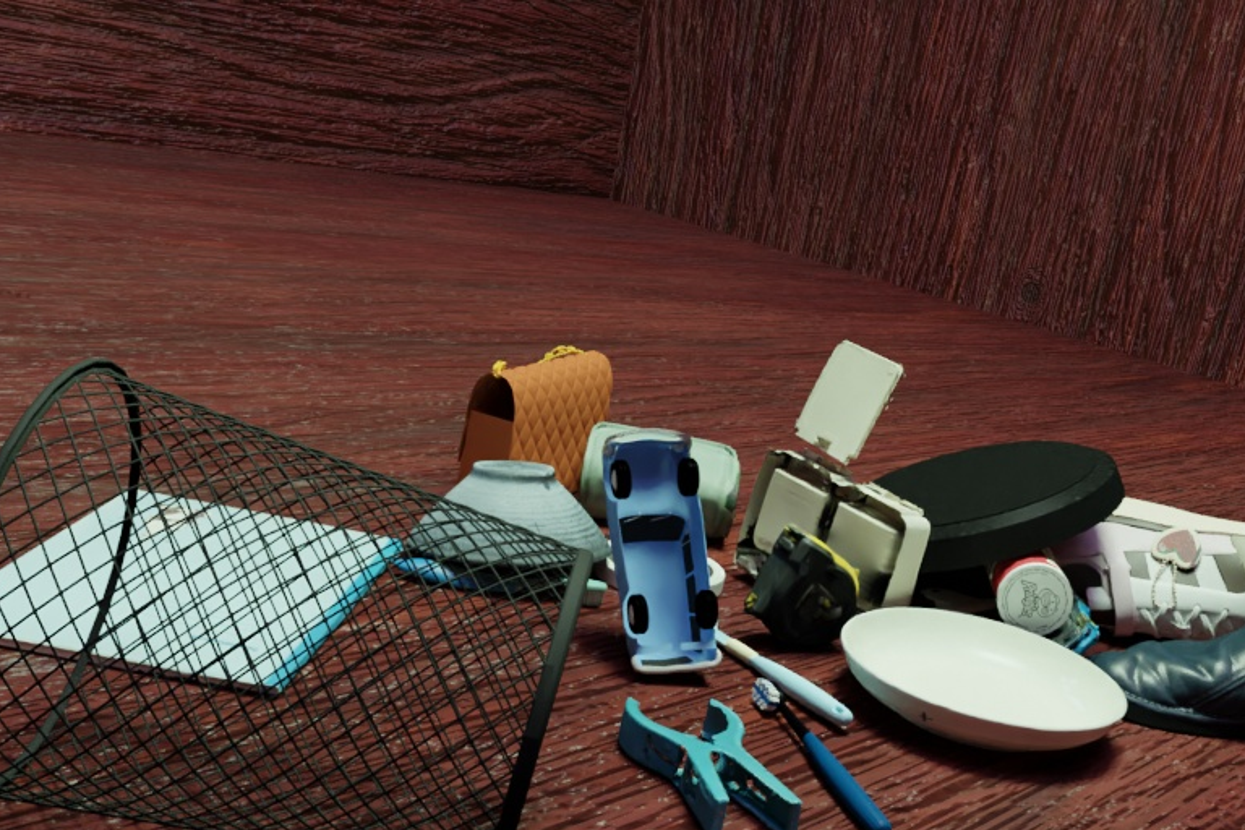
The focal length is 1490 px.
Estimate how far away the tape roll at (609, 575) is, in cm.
104.9
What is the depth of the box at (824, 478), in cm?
104.3
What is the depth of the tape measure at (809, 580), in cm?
97.7
